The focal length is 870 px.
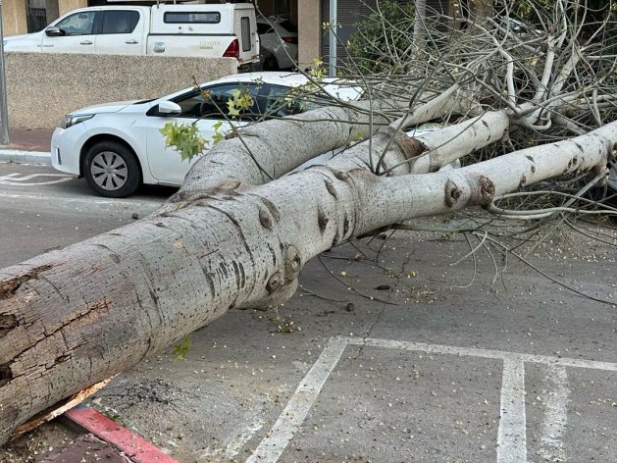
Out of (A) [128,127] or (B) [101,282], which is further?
(A) [128,127]

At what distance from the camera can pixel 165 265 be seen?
3931mm

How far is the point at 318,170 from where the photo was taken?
17.4ft

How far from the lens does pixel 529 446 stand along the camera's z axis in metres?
4.31

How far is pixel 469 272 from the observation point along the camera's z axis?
758 centimetres

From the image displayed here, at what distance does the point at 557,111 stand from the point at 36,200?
604 cm

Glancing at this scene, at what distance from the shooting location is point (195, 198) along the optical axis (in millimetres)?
4722

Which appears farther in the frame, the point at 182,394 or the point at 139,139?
the point at 139,139

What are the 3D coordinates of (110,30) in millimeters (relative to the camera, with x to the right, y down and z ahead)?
(-3802, -3853, 16906)

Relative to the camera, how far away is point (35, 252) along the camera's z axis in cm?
799

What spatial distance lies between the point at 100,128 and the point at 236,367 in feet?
19.3

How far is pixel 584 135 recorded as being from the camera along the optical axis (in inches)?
298

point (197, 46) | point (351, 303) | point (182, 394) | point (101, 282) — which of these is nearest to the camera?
point (101, 282)

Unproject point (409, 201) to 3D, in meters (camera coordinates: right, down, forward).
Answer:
(0.66, -0.19, 5.59)

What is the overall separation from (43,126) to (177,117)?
637 centimetres

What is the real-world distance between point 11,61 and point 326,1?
9213 mm

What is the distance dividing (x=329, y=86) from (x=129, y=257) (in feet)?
17.2

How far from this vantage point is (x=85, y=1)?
23214mm

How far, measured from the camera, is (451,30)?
32.8 feet

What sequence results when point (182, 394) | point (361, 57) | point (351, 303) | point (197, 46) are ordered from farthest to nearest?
1. point (197, 46)
2. point (361, 57)
3. point (351, 303)
4. point (182, 394)

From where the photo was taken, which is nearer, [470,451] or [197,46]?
[470,451]

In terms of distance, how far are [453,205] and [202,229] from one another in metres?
2.18

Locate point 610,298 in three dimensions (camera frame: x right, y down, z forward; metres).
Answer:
(2.42, 0.54, 6.85)
